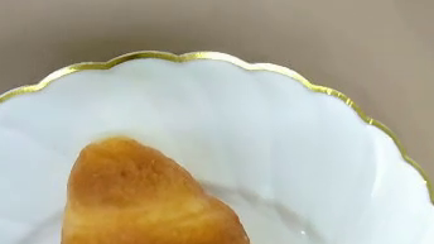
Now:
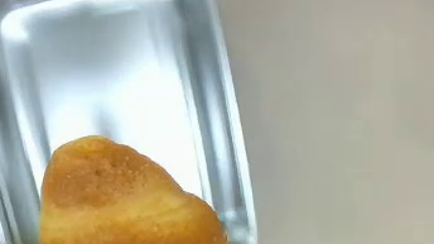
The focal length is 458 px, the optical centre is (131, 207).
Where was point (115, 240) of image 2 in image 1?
moved
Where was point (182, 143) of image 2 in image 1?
out of view
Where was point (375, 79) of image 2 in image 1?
out of view
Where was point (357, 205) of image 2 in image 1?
out of view
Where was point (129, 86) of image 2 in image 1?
out of view
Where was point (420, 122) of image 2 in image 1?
out of view
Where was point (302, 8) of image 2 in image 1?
out of view
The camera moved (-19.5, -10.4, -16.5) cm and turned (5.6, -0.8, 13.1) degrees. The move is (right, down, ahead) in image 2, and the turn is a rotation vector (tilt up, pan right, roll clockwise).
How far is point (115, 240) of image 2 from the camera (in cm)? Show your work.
Match in image 1: it moved, so can't triangulate
Depth by eye ≈ 10.4 cm
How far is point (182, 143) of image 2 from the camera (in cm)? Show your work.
Match in image 1: out of view, so can't triangulate
Depth by eye ≈ 27.0 cm
